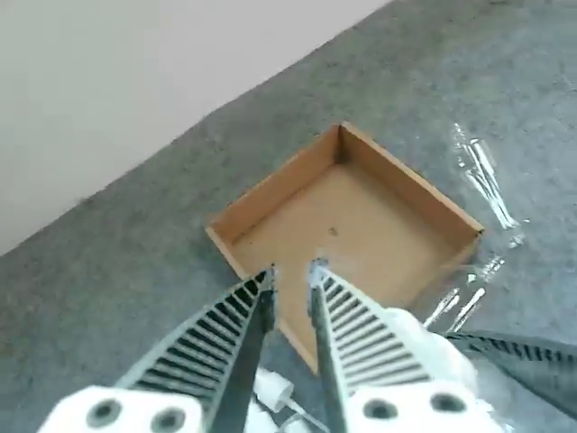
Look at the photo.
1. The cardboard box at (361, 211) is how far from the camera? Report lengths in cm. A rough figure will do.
36 centimetres from the camera.
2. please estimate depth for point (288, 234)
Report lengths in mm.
Maybe 366 millimetres.
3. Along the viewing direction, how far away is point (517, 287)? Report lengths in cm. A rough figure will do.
I'd estimate 30 centimetres.
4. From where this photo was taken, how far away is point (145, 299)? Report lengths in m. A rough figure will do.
Depth: 0.37 metres.
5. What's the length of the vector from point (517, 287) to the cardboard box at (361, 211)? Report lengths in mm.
Somewhere around 132 millimetres.
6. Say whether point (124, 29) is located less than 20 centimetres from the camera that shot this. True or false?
False
